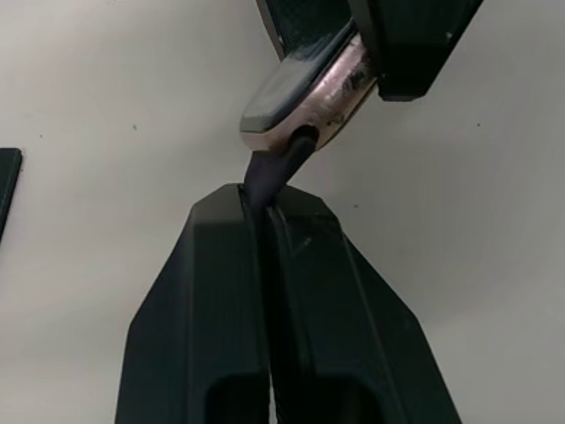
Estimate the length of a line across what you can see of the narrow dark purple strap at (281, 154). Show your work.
True size ≈ 1.4 cm
Edges: (246, 197), (304, 127)
Size in the image = √((304 - 246)² + (197 - 127)²) = 91 px
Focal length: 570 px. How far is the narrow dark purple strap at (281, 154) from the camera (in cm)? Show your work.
Depth = focal length × true size / size in the image = 570 × 1.4 / 91 = 8.8 cm
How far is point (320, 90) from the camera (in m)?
0.082
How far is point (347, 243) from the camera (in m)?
0.073
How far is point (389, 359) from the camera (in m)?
0.061
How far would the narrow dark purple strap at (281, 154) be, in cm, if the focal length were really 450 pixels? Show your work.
Depth = focal length × true size / size in the image = 450 × 1.4 / 91 = 6.9 cm
